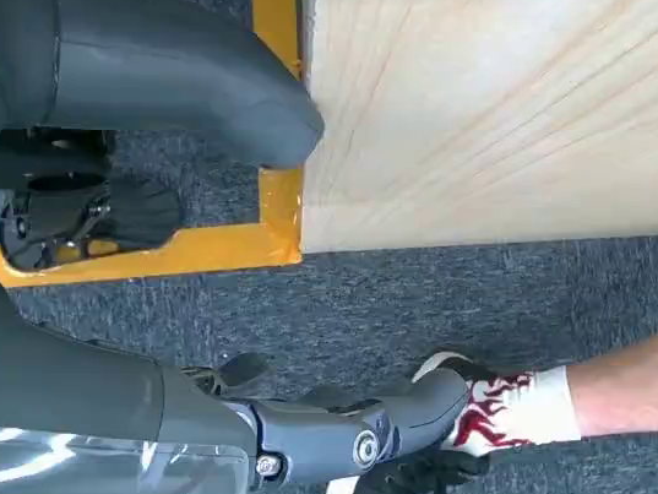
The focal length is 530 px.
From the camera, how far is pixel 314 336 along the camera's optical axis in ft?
2.222

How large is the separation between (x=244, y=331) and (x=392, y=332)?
18.9cm

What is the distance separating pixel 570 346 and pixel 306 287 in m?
0.347

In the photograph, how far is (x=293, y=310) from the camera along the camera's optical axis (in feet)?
2.223

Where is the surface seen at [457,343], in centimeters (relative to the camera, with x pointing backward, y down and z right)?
(-68.1, 12.5, 16.5)

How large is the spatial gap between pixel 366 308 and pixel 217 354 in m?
0.199

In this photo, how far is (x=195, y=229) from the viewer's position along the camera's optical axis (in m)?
0.677

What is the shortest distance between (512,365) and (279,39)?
0.517m

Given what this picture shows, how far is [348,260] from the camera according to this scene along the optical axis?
2.241ft

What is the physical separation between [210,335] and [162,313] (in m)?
0.067

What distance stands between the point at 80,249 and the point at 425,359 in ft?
1.507

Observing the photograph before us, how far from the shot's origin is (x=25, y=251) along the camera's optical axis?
656 millimetres

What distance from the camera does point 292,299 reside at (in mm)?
678

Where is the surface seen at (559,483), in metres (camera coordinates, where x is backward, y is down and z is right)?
(-0.675, 0.304, 0.296)

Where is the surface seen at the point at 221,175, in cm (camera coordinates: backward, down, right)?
(-67.9, -9.1, -13.8)

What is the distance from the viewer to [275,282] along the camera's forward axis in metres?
0.678

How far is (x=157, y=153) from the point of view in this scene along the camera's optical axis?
0.679m

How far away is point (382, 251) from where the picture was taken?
0.685 metres
